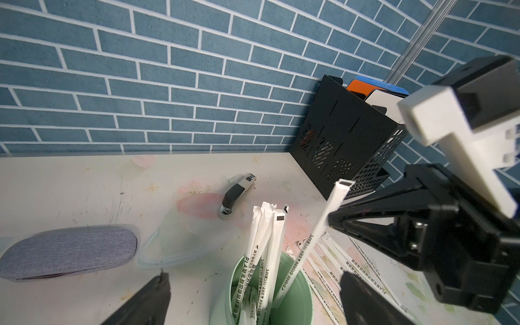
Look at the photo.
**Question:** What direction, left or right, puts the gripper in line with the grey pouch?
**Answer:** left

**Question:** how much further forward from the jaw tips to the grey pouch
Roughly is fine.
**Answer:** about 14 centimeters

